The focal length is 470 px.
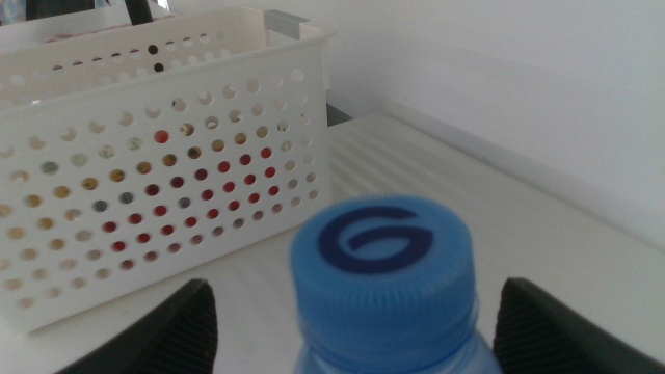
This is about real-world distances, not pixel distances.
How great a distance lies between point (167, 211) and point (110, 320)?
0.08 meters

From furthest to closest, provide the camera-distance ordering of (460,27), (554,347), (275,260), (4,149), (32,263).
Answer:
(460,27), (275,260), (32,263), (4,149), (554,347)

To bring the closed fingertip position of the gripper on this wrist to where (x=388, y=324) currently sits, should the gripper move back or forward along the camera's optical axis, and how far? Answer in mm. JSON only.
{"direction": "forward", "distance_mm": 130}

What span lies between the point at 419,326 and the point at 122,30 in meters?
0.35

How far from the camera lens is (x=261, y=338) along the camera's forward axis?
0.28 m

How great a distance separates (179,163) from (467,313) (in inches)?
7.81

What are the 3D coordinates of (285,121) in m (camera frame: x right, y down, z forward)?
(-0.033, -0.045, 0.325)

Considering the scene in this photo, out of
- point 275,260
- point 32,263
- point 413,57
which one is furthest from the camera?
point 413,57

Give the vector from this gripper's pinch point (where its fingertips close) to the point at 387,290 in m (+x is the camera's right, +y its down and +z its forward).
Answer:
(0.023, 0.026, 0.140)

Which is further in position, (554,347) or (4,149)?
(4,149)

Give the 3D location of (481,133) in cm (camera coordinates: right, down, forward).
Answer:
(13.8, -4.9, 43.7)

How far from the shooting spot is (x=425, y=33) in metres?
0.46

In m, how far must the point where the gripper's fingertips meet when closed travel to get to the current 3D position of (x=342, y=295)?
0.14

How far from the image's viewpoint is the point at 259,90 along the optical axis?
303 millimetres

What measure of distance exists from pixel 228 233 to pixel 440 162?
0.21m

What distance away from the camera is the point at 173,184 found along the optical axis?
0.31m

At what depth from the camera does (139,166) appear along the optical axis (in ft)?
0.96

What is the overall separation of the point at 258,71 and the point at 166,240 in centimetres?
13.0

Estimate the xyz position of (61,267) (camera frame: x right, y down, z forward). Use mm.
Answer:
(-170, 51, 297)

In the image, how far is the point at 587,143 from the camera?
0.34 m

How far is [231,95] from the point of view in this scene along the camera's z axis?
0.30m

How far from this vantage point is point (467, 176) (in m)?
0.41

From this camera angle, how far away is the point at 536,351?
0.316 ft

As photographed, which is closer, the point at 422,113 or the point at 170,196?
the point at 170,196

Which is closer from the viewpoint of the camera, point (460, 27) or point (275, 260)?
point (275, 260)

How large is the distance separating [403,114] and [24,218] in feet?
1.26

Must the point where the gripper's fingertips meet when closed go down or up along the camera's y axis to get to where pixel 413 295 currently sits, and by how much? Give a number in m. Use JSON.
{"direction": "down", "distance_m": 0.028}
